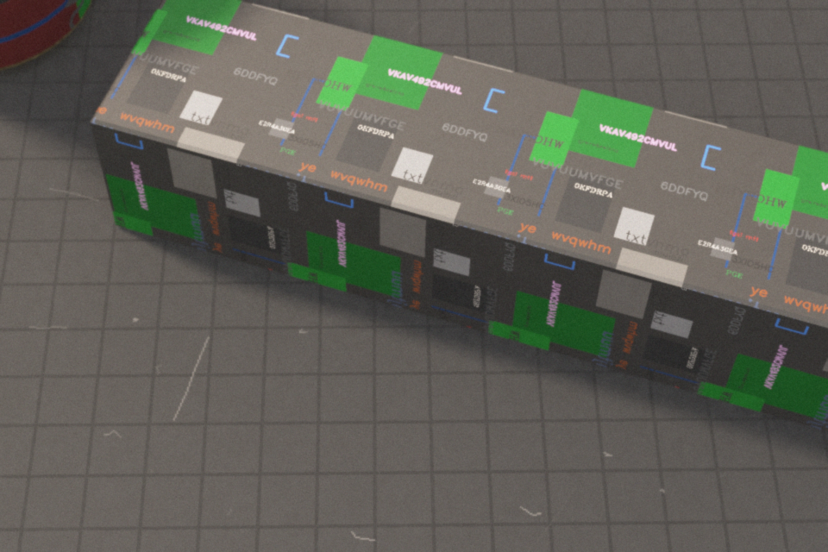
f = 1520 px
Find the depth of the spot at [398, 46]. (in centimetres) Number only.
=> 36
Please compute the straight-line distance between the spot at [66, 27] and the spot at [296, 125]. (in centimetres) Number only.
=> 10
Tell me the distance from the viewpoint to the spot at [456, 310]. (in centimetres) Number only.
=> 36
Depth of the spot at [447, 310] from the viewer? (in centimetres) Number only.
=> 37
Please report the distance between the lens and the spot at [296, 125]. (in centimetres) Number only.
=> 35
